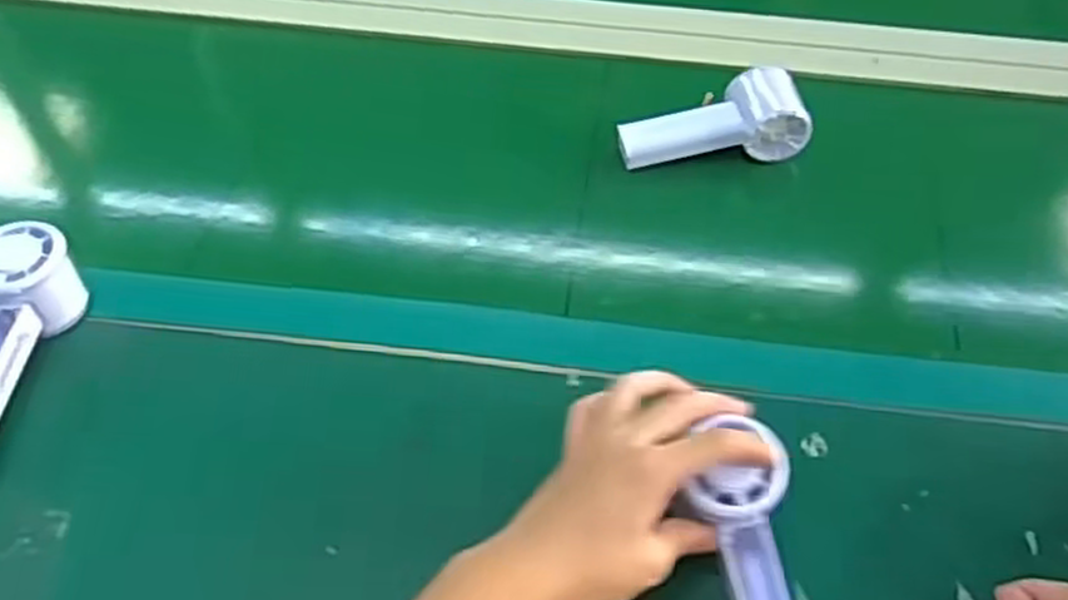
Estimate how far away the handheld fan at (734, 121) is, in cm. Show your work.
Opposite edges: (627, 170), (799, 95)
Physical size: about 15.0 cm
Size in pixels = sqrt((799 - 627)^2 + (170 - 95)^2) = 188 px
Focal length: about 950 px
Depth = focal length * physical size / size in pixels = 950 * 15.0 / 188 = 75.8 cm
